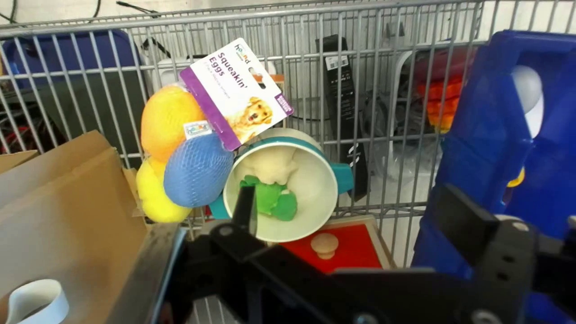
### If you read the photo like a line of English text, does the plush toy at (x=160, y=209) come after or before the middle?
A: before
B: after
A: before

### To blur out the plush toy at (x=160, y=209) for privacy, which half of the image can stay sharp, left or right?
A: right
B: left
A: right

